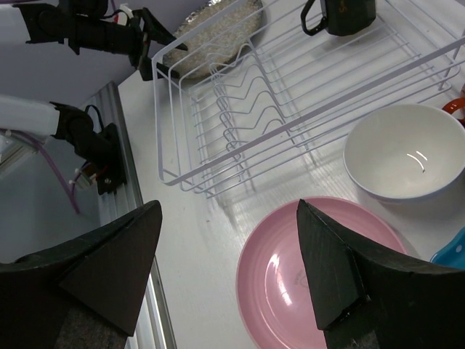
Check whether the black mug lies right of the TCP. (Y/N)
Y
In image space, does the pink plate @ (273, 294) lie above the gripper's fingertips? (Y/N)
N
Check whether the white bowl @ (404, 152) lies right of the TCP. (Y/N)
Y
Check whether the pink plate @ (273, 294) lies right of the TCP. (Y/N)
Y
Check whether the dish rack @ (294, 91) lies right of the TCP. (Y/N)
Y
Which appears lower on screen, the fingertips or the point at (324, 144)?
the fingertips
